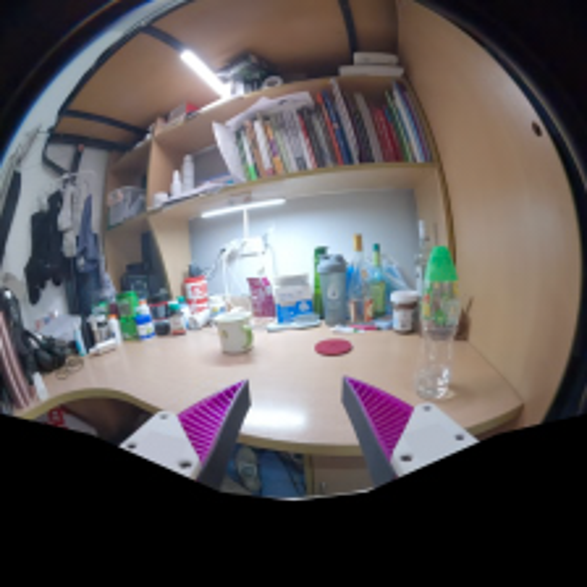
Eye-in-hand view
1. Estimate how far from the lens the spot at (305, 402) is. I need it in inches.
Approximately 13.3 inches
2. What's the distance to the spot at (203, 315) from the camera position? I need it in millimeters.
Approximately 791 millimeters
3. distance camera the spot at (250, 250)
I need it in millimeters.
Approximately 1018 millimeters
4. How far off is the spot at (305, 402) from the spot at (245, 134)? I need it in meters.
Approximately 0.761 meters
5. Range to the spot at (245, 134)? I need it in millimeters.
Approximately 607 millimeters
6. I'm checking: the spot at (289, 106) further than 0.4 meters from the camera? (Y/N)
Y
